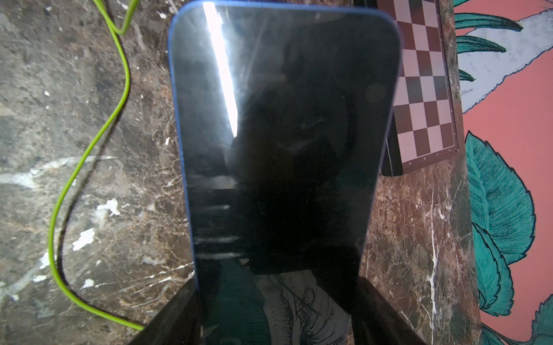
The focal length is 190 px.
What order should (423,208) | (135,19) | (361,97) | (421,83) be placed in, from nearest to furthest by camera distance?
(361,97) < (135,19) < (421,83) < (423,208)

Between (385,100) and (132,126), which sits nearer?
(385,100)

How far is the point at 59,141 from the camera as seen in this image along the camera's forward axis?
0.127m

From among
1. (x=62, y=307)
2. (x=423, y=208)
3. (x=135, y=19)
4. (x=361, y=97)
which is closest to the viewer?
(x=361, y=97)

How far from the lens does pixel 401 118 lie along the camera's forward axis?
235 millimetres

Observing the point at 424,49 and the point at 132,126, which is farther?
the point at 424,49

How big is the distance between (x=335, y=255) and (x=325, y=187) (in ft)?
0.095

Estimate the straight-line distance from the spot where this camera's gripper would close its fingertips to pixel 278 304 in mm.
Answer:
10

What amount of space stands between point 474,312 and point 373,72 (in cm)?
53.3

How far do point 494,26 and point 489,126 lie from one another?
0.161 meters

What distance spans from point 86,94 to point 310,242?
0.173 metres

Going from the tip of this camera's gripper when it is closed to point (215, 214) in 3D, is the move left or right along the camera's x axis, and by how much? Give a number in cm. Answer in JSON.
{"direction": "left", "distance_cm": 2.2}

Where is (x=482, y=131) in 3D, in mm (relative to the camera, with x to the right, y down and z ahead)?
(398, -82, 368)

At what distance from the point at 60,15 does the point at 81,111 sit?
5.9cm

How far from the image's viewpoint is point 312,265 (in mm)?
80

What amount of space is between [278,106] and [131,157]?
0.444 ft

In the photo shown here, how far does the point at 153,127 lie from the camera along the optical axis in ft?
0.492

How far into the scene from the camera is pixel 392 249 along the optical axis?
0.267 metres

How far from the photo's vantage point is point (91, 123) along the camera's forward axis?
134 mm

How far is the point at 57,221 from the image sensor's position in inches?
4.96

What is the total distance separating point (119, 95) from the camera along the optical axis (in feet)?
0.463

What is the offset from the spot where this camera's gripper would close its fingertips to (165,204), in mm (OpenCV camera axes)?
(-86, -31, 57)

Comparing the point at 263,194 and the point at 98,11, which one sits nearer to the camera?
the point at 263,194

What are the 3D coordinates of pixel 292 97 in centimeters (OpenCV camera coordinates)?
(0.6, -2.3, 6.1)

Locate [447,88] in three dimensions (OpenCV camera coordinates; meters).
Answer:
(0.253, -0.121, 0.281)

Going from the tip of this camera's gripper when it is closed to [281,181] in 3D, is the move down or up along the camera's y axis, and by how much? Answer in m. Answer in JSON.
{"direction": "up", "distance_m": 0.049}

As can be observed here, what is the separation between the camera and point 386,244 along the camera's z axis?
261 millimetres
